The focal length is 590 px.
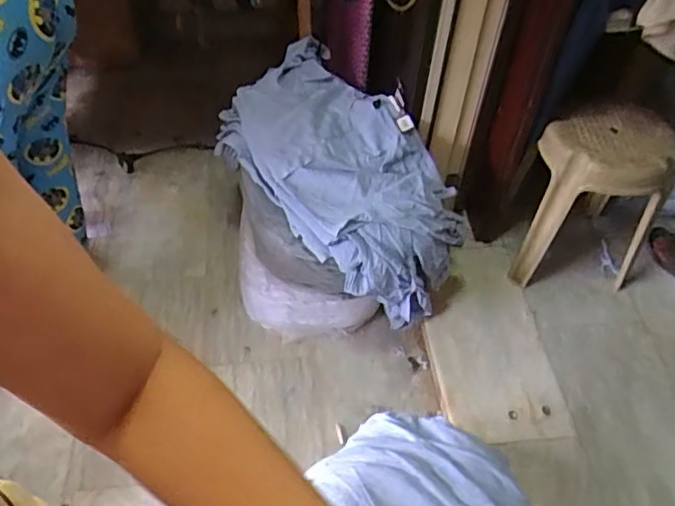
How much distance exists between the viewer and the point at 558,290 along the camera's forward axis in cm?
165.1

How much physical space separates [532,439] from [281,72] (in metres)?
1.161

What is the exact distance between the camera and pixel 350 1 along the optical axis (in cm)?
149.9

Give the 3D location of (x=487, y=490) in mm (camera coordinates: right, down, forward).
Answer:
(205, 324, 809)

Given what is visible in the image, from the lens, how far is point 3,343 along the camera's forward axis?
0.899 ft

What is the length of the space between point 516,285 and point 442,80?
23.72 inches

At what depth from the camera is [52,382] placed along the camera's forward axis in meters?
0.308

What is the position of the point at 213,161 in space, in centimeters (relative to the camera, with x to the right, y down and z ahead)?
(-41.7, -30.9, 196.7)

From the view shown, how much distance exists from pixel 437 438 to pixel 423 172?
78.7 cm

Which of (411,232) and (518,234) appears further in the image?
(518,234)

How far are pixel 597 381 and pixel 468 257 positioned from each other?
480mm

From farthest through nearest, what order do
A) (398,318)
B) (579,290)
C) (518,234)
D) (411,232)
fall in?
(518,234) > (579,290) > (398,318) > (411,232)

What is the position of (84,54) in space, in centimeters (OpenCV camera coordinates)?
(-108.1, -84.9, 248.3)

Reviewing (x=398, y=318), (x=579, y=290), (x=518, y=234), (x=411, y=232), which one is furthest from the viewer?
(x=518, y=234)

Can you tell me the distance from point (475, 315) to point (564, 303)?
0.846 ft

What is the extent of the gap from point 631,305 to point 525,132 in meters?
0.586

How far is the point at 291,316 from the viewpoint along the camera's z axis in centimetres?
155.7

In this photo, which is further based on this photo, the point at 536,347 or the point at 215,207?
the point at 215,207

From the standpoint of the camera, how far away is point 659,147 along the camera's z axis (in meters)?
1.372

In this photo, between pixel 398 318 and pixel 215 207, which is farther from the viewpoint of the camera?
pixel 215 207

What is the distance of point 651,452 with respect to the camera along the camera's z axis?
1.385 meters

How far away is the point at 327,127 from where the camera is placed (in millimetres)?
1542

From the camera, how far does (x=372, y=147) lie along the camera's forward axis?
4.830 feet
